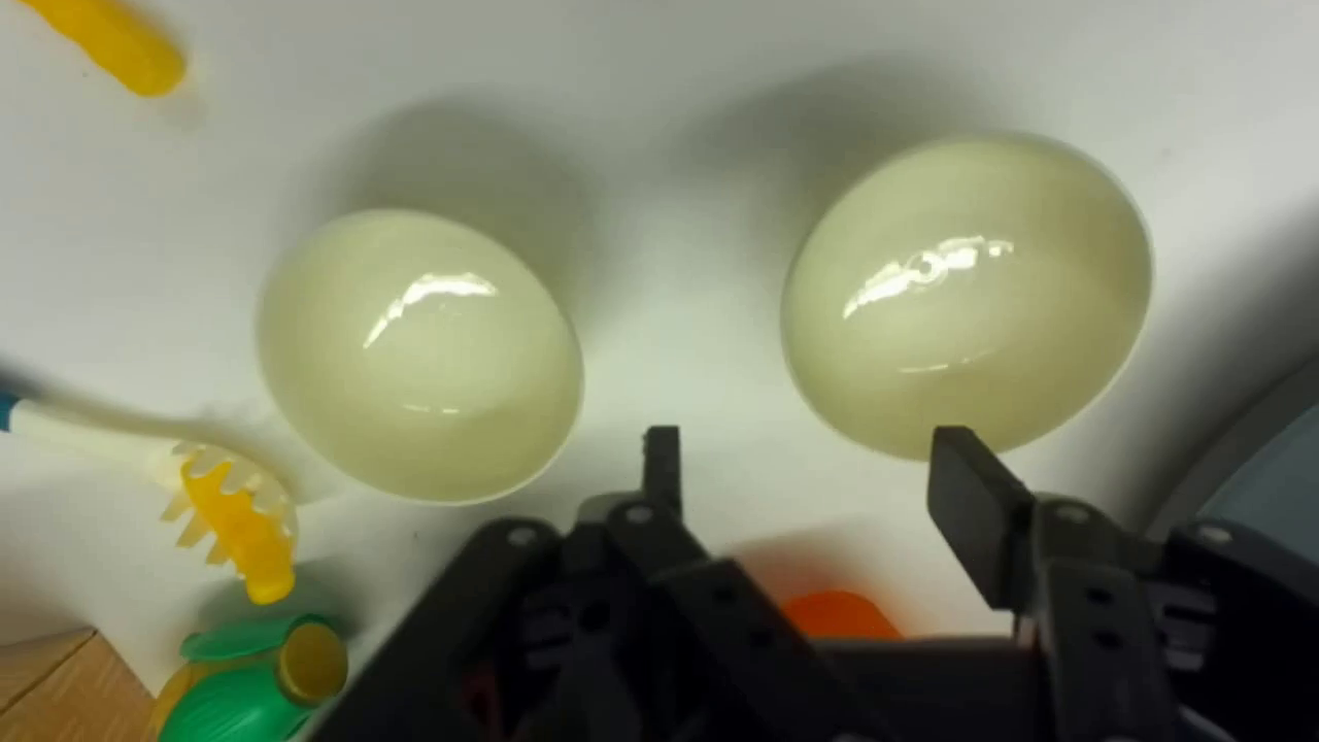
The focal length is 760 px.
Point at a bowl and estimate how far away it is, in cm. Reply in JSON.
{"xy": [418, 348], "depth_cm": 22.7}
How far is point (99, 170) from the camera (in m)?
0.206
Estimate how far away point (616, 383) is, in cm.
23.0
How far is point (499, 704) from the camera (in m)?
0.098
